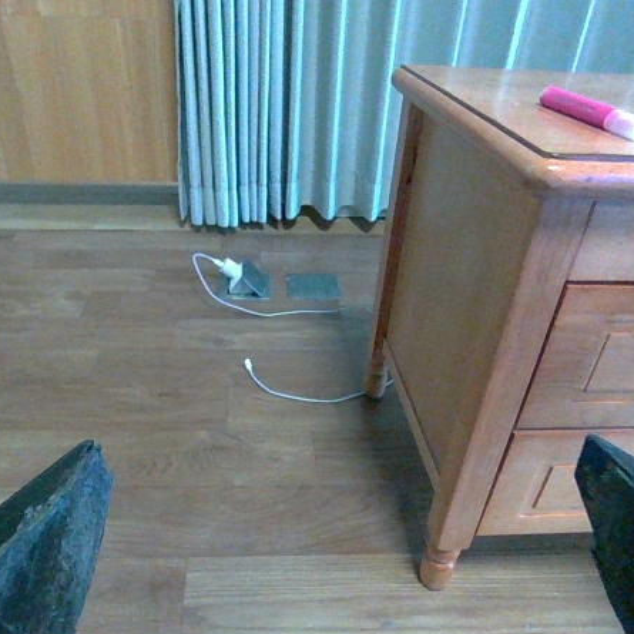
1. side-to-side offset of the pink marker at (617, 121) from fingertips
239 millimeters to the right
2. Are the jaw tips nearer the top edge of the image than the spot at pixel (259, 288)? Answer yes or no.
no
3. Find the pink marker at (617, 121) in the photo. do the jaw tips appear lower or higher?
lower
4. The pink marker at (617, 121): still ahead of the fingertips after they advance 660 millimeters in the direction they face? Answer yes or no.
no
